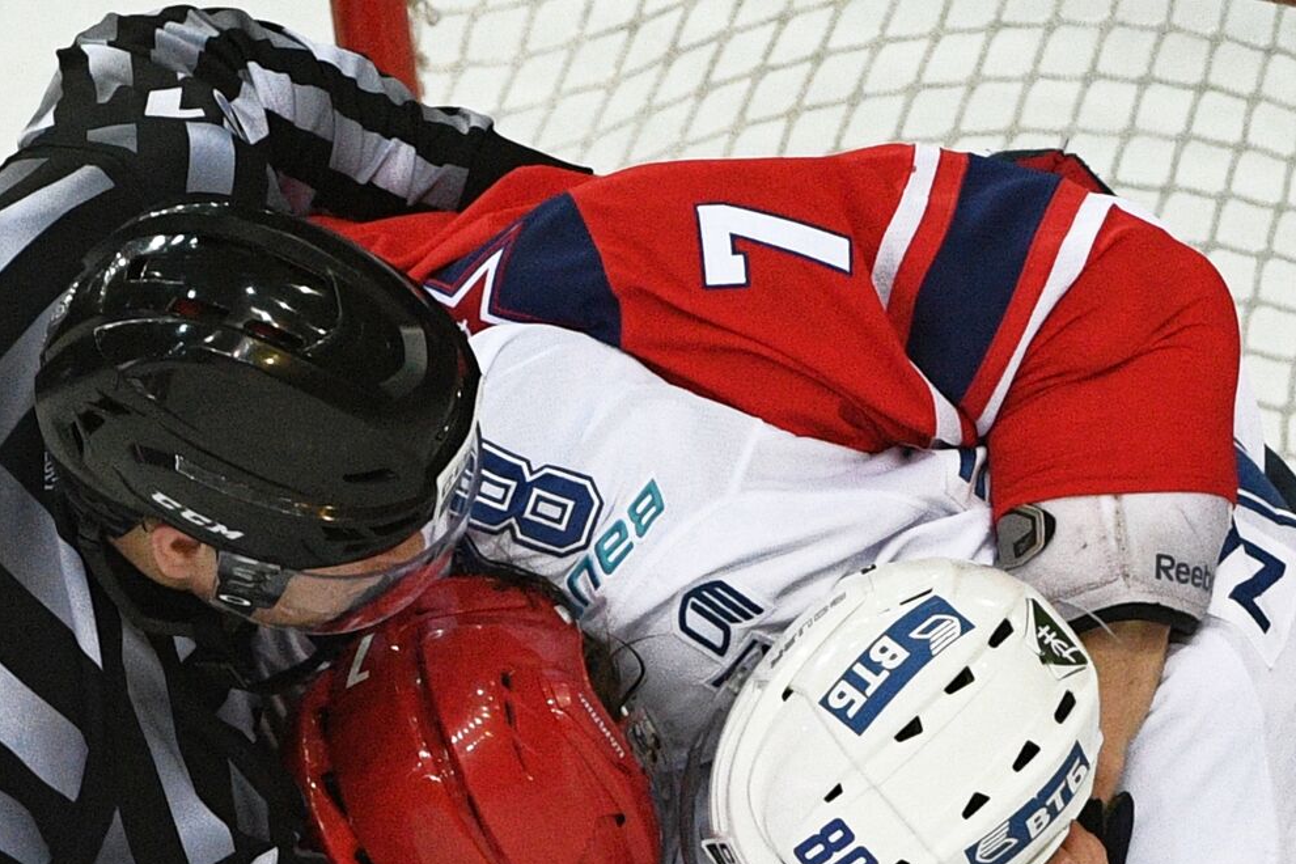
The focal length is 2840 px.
Can you tell how far the white hockey helmet @ column 888, row 774 is from the camera (cm)? A rough figure will do. Say it as you would aloud. one hundred sixty centimetres
